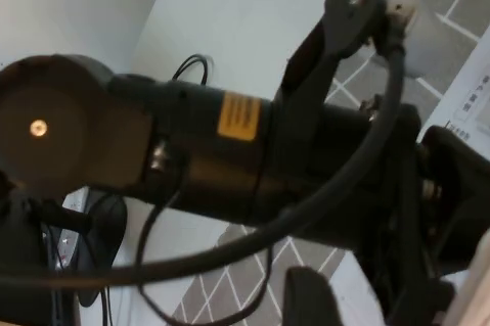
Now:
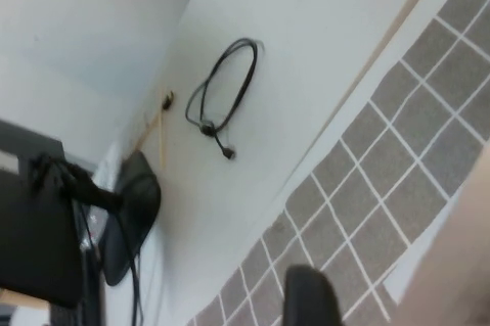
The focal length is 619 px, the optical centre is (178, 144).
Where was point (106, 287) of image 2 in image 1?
[80, 309]
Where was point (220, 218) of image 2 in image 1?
[180, 229]
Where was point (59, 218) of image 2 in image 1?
[27, 242]
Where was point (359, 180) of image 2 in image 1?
hidden
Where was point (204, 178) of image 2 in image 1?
hidden
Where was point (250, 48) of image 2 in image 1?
[201, 63]
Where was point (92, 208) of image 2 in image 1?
[63, 233]
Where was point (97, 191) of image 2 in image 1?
[65, 211]
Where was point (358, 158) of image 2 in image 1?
hidden
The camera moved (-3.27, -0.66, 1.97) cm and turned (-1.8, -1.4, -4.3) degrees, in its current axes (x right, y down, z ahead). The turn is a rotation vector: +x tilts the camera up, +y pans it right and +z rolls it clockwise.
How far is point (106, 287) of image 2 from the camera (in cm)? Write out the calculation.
Same point in image 1: (80, 309)
Lens distortion: small
Without the rotation = (80, 309) rotated by (1.8, 1.4, 4.3) degrees = (85, 281)
Shift in x = 85 − 106 = -21 px
Pixels from centre = 85 − 178 = -93 px
Depth = (focal length × move right − pixels from centre × move ahead) / shift = (619 × (-3.27) − (-93) × 1.97) / (-21) = (-2024.13 − (-183.21)) / (-21) = -1840.92 / (-21) = 87.7 cm
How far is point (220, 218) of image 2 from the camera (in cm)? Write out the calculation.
Same point in image 1: (180, 229)
Lens distortion: small
Without the rotation = (180, 229) rotated by (1.8, 1.4, 4.3) degrees = (189, 210)
Shift in x = 189 − 220 = -31 px
Pixels from centre = 189 − 178 = 11 px
Depth = (focal length × move right − pixels from centre × move ahead) / shift = (619 × (-3.27) − 11 × 1.97) / (-31) = (-2024.13 − 21.67) / (-31) = -2045.8 / (-31) = 66.0 cm
